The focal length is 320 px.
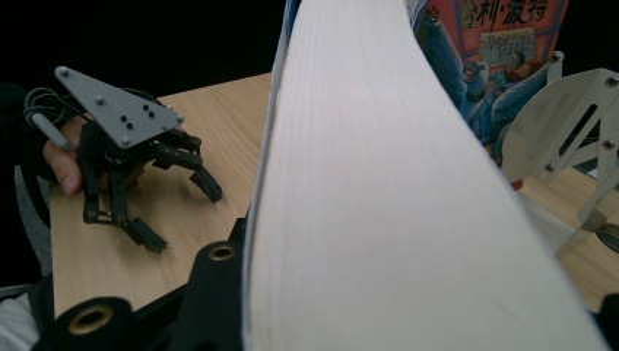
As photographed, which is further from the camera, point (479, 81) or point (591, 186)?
point (591, 186)

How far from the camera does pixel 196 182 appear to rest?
1.150ft

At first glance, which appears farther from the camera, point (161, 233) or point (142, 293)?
point (161, 233)

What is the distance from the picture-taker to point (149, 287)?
11.01 inches

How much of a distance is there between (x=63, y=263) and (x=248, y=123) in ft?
0.924

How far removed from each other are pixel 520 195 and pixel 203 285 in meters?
0.429

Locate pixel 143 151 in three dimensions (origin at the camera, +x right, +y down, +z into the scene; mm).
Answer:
(-156, -23, 298)

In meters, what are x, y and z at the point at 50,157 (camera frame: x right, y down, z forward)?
(-0.255, -0.018, 0.311)

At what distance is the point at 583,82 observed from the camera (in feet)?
0.996

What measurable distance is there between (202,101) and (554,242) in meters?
0.511

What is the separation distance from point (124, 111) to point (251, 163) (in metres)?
0.180

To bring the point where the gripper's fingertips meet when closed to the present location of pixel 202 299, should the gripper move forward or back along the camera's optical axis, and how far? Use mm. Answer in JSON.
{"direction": "back", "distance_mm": 53}

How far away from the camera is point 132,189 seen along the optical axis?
368mm

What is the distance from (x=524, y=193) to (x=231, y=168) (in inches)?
14.40

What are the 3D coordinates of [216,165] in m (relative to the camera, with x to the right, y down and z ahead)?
(-0.117, -0.012, 0.404)

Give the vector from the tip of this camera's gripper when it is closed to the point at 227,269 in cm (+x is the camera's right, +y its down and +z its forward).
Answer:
(-2.6, 1.3, -4.5)

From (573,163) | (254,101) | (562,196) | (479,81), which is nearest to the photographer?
(479,81)

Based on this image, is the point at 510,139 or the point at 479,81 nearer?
the point at 479,81

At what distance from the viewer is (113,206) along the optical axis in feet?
0.912

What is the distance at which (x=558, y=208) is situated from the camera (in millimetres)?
374

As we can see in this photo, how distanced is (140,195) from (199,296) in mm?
347

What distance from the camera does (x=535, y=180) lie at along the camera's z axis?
1.344 ft

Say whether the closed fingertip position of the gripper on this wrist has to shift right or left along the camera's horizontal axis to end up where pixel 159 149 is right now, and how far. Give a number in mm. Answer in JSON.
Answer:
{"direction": "left", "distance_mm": 156}

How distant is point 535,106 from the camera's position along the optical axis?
33.9 cm

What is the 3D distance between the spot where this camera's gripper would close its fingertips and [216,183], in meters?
0.266

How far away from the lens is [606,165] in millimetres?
311

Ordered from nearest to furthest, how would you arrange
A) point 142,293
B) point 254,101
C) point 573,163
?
point 142,293, point 573,163, point 254,101
